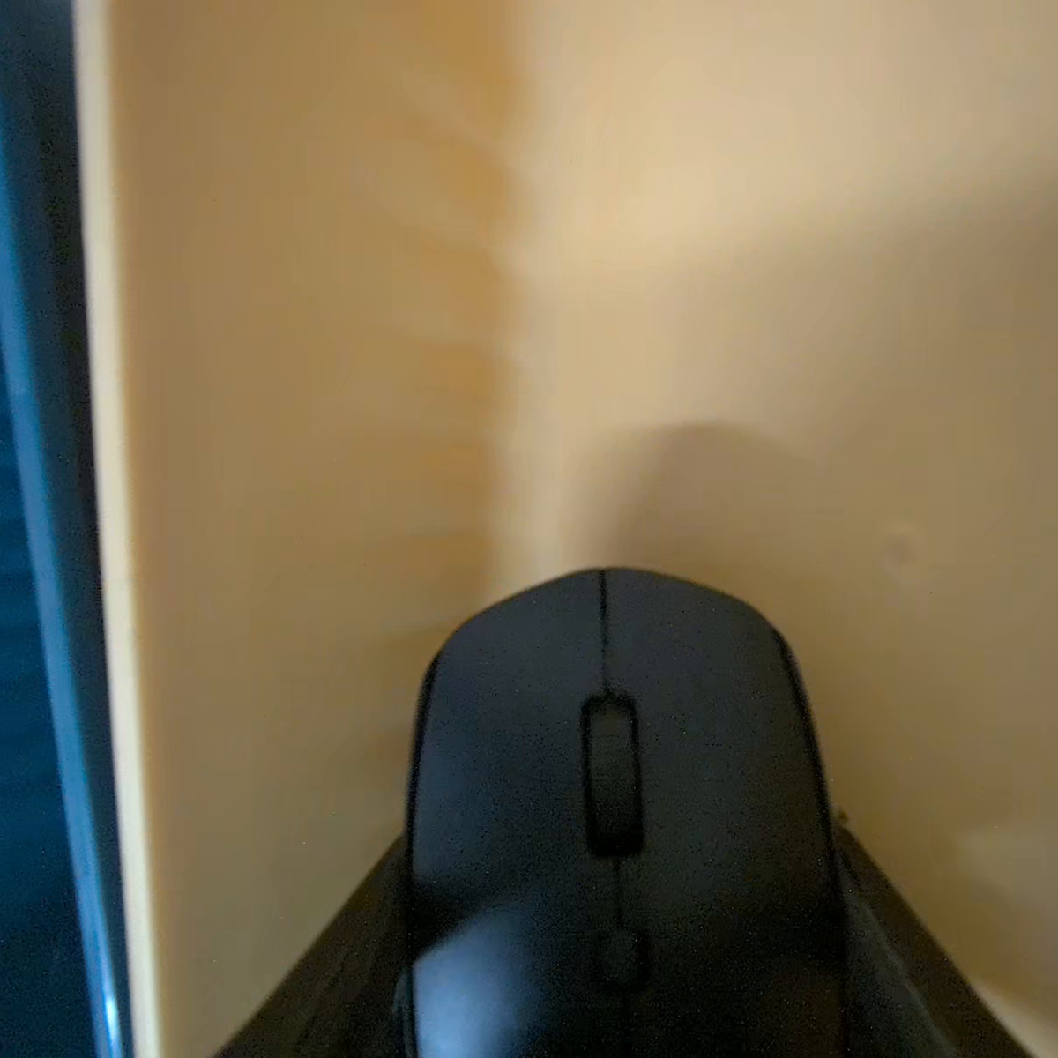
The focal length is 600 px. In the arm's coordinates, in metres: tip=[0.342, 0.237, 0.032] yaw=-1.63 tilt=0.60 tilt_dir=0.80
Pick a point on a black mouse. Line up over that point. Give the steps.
Black mouse: pixel (615, 733)
Where the gripper would land: (616, 865)
Offset right in the image ≈ 0.007 m
Offset up in the image ≈ 0.027 m
Image right, in the arm's axes = (cos(yaw), sin(yaw)) = (cos(-1.63), sin(-1.63)) = (-0.059, -0.998)
Image up, in the arm's axes = (-sin(yaw), cos(yaw)) = (0.998, -0.059)
Move = offset right × image right + offset up × image up = 0.007 × (-0.059, -0.998) + 0.027 × (0.998, -0.059) = (0.027, -0.009) m
Goal = tip + move = (0.342, 0.237) + (0.027, -0.009) = (0.369, 0.228) m
Length of the move = √(0.027² + (-0.009)²) = 0.028 m
Lined up to begin with (within 0.02 m)? 0.028 ≥ 0.02, so no
